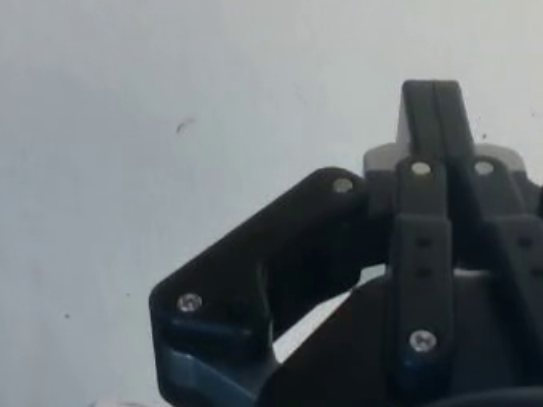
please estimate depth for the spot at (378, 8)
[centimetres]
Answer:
approximately 58.7 cm
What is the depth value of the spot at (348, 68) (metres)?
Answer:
approximately 0.614 m
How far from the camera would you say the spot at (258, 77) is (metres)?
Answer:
approximately 0.622 m
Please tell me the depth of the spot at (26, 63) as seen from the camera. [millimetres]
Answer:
approximately 628 mm
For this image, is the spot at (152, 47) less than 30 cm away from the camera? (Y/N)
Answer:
N
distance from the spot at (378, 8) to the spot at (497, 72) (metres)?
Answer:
approximately 0.087 m
